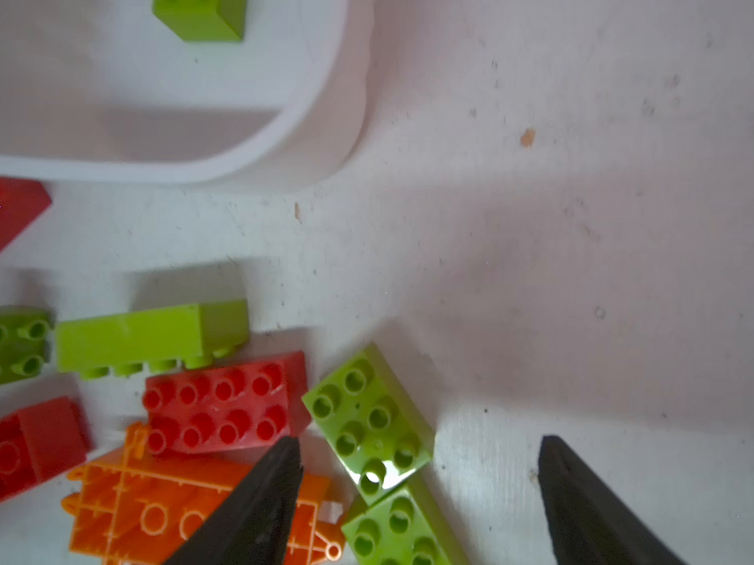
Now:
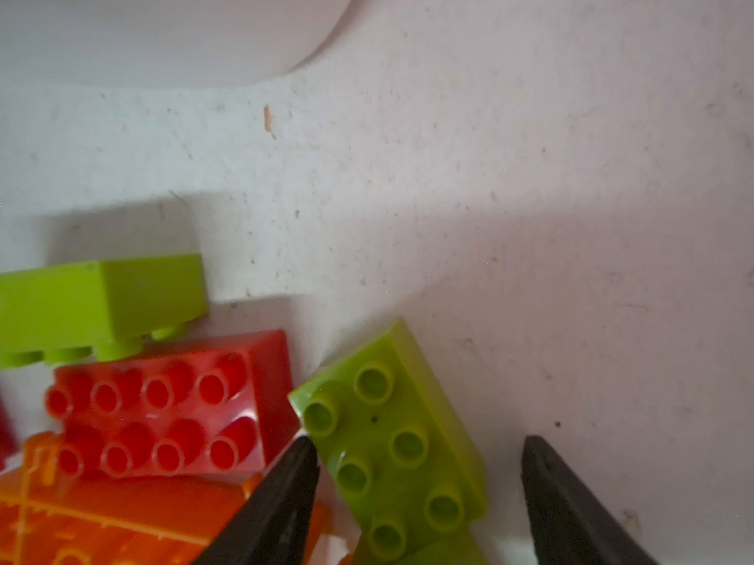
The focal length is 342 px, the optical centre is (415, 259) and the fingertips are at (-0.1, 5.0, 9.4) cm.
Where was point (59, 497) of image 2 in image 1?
[148, 466]
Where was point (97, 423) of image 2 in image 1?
[177, 413]
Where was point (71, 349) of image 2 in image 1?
[168, 361]
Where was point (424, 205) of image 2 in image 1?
[398, 267]
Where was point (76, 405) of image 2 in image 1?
[164, 401]
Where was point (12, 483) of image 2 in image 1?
[115, 457]
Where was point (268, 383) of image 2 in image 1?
[293, 383]
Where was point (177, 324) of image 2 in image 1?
[231, 346]
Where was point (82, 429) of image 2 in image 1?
[164, 419]
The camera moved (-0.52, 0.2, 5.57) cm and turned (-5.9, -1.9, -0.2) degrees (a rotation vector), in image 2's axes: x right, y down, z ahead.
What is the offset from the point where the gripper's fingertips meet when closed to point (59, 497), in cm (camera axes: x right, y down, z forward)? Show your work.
In image 1: (148, 466)
Lens distortion: small
Without the rotation = (148, 466) rotated by (5.9, 1.9, 0.2) degrees = (179, 416)
Shift in x = 179 - 59 = 120 px
Pixels from centre = 179 - 415 = -236 px
Depth = (focal length * move right - pixels from centre * move ahead) / shift = (342 * (-0.52) - (-236) * 5.57) / 120 = (-177.84 - (-1314.52)) / 120 = 1136.68 / 120 = 9.5 cm
Right of the camera: about -9.9 cm
Down from the camera: about 6.3 cm
Offset = (right, down, depth) - fingertips = (-9.9, 6.3, 9.5) - (-0.1, 5.0, 9.4) = (-9.8, 1.3, 0.1) cm
Between the fingers? no
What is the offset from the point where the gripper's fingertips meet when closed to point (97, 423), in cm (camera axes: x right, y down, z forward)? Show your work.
In image 1: (177, 413)
Lens distortion: small
Without the rotation = (177, 413) rotated by (5.9, 1.9, 0.2) degrees = (202, 369)
Shift in x = 202 - 97 = 105 px
Pixels from centre = 202 - 415 = -213 px
Depth = (focal length * move right - pixels from centre * move ahead) / shift = (342 * (-0.52) - (-213) * 5.57) / 105 = (-177.84 - (-1186.41)) / 105 = 1008.57 / 105 = 9.6 cm
Right of the camera: about -9.0 cm
Down from the camera: about 4.3 cm
Offset = (right, down, depth) - fingertips = (-9.0, 4.3, 9.6) - (-0.1, 5.0, 9.4) = (-8.9, -0.7, 0.2) cm
Between the fingers? no
